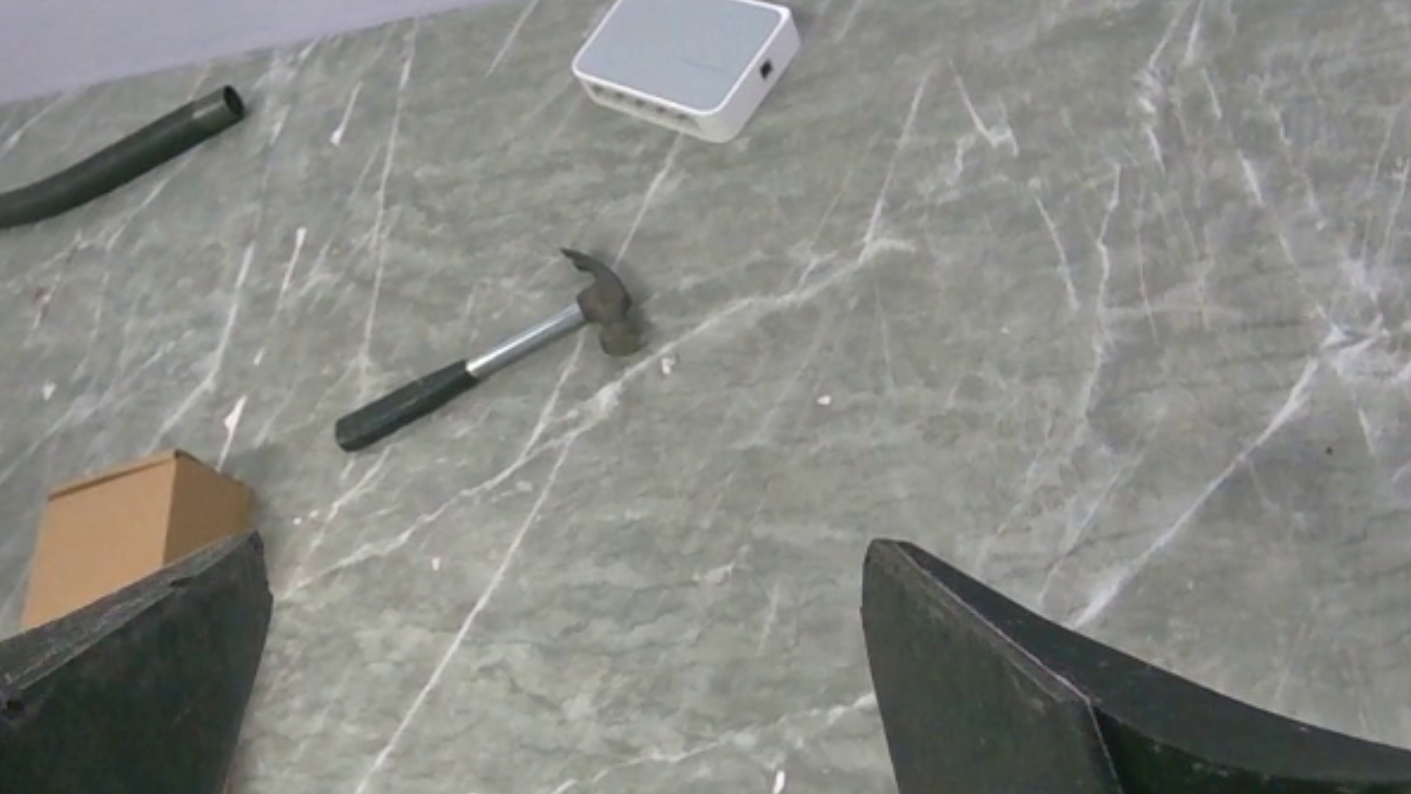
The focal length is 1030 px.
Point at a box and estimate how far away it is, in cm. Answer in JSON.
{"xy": [136, 517], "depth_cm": 50.5}
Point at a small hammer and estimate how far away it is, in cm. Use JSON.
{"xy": [604, 303], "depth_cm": 48.3}
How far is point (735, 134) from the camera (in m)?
0.510
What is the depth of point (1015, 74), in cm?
45.7
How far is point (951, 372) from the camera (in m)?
0.413
